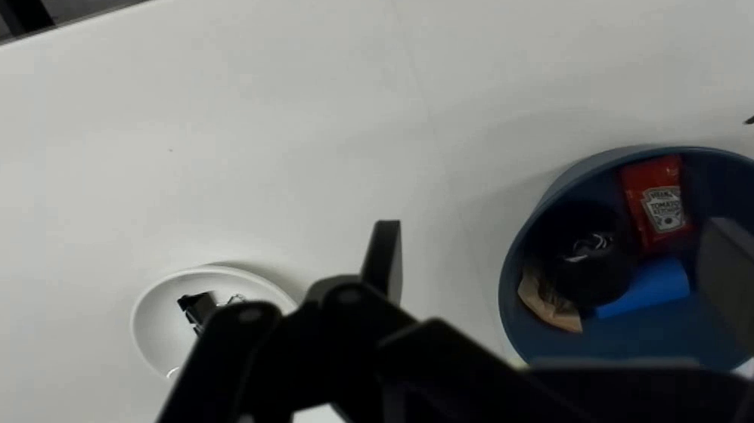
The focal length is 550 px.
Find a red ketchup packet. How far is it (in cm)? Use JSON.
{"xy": [648, 177], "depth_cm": 33.6}
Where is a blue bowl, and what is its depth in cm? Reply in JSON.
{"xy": [736, 189], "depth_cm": 32.1}
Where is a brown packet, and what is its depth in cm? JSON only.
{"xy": [551, 307], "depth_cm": 34.8}
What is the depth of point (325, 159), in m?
0.344
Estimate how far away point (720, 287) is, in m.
0.148
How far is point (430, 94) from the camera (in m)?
0.326
